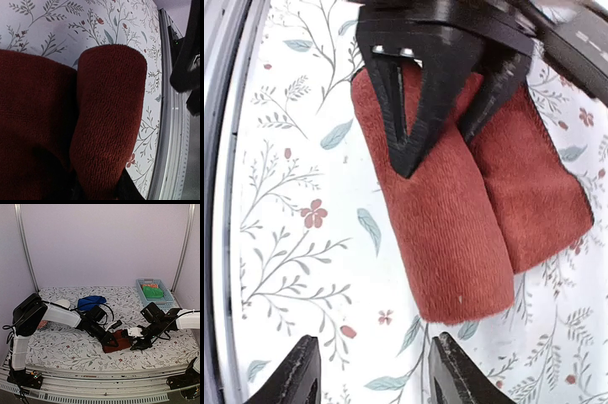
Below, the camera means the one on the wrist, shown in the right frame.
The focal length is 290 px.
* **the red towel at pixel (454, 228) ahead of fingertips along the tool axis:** 1.6in.
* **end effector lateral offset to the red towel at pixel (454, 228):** Right 1.4in.
